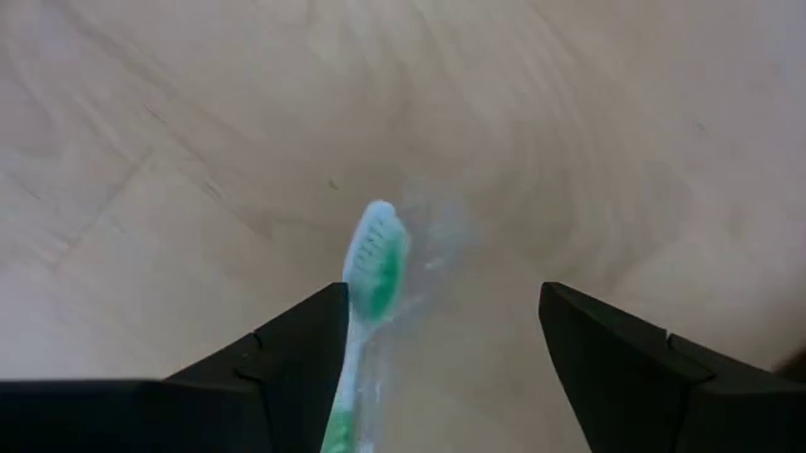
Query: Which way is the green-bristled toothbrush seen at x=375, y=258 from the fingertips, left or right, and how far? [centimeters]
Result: 1.9cm left
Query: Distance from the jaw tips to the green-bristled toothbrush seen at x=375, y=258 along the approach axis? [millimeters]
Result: 14mm
